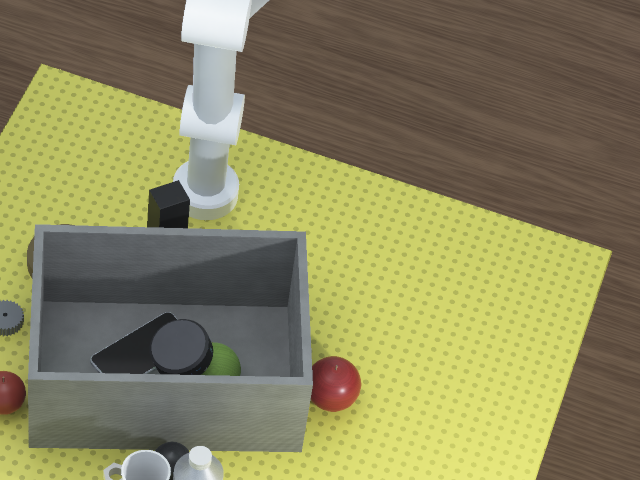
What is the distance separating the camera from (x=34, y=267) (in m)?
3.131

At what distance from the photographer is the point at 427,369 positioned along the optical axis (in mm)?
3298

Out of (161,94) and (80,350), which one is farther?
(161,94)

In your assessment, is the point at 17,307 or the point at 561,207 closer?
the point at 17,307

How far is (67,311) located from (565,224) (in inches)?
62.18

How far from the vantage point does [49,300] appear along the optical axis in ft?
10.829

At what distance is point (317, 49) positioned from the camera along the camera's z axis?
15.867 ft

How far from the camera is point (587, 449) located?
4.286 meters

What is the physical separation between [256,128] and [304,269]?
154.1cm

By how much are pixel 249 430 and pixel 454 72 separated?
6.046 feet

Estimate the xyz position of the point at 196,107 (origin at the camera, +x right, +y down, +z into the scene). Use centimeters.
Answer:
(-17.6, -18.9, 325.0)

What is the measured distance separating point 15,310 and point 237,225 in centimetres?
37.0

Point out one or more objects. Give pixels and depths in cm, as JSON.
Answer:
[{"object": "can", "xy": [181, 348], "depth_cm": 315.0}]

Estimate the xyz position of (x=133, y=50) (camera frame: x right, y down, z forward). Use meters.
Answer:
(-0.392, -0.398, 4.785)

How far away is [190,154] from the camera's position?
336.1cm

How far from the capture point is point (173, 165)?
137.13 inches

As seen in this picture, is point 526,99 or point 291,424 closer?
point 291,424

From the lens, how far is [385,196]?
3.486 m
